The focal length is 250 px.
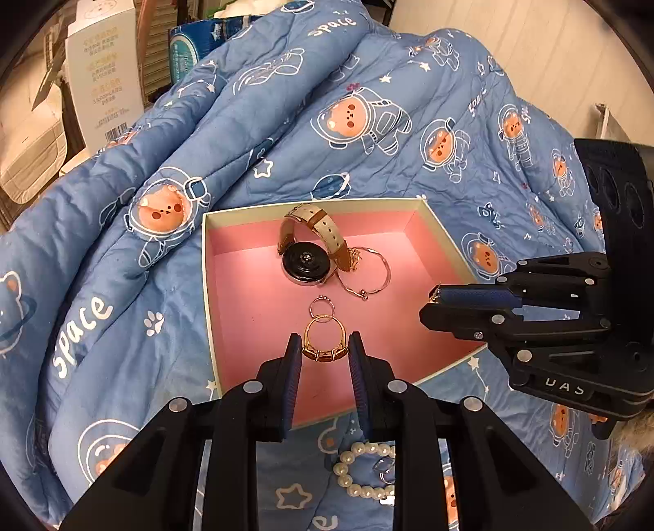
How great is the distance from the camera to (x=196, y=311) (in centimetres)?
16.5

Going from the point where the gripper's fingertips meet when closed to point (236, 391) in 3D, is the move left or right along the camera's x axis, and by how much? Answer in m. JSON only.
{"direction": "left", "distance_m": 0.030}

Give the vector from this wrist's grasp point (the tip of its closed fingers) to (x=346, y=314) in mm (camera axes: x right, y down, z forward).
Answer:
(16, -4, 64)

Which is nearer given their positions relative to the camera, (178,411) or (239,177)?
(178,411)

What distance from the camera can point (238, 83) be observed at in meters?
0.213

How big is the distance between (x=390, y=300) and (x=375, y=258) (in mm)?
44

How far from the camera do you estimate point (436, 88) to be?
22.0cm

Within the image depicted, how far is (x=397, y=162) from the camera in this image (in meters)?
0.278

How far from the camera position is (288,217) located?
0.167 m

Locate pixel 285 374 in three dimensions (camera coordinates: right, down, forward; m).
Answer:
(-0.015, 0.037, 0.087)

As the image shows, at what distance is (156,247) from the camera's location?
0.513 feet

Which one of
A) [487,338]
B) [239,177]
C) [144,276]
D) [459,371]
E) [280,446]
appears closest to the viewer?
[487,338]

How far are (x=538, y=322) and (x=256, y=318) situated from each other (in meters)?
0.177

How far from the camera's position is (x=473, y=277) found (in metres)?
0.181

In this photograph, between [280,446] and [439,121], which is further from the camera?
[439,121]

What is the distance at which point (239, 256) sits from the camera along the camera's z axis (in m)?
0.202

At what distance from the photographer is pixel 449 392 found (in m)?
0.171

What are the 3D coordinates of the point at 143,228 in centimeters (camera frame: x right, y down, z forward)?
(-13.7, -3.5, 14.9)

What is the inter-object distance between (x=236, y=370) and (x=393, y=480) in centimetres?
13.6

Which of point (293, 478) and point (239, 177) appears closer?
point (293, 478)

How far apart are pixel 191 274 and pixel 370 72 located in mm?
307

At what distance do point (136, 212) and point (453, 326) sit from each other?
23.1 centimetres

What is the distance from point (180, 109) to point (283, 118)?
0.358 ft

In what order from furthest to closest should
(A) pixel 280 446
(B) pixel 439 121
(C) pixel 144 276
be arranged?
(B) pixel 439 121 > (C) pixel 144 276 > (A) pixel 280 446

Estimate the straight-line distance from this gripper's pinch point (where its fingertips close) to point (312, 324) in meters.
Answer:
0.055

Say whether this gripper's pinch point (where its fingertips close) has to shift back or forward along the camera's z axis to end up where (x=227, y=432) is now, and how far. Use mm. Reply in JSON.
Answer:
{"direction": "back", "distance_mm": 75}

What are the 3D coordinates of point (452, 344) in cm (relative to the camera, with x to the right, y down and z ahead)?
(11.2, 6.2, 19.8)
